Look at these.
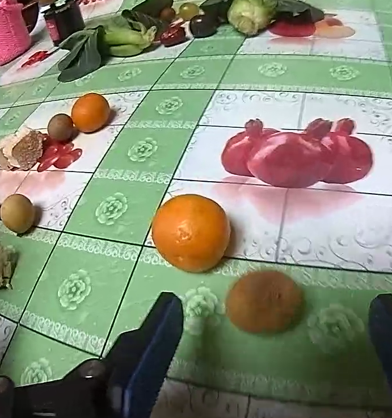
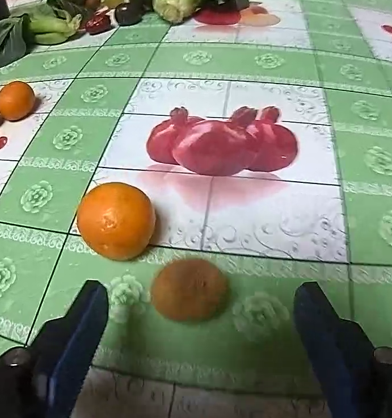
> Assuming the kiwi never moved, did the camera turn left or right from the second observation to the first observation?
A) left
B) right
A) left
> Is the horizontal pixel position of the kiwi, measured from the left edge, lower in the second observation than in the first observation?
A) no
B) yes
B) yes
